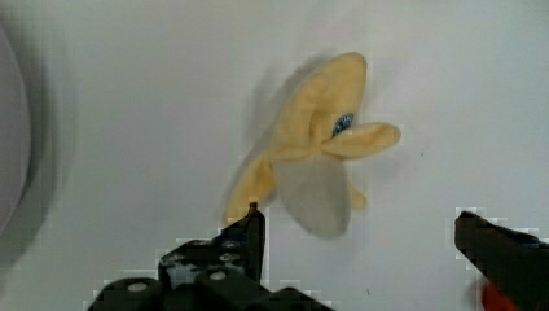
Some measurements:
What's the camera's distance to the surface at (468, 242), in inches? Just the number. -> 6.1
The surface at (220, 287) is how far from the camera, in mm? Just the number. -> 96
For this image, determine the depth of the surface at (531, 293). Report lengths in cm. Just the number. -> 11.8
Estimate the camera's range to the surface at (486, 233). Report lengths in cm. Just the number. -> 14.3
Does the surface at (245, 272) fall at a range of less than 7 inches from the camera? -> Yes
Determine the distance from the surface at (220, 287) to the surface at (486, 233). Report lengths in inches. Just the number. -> 3.9
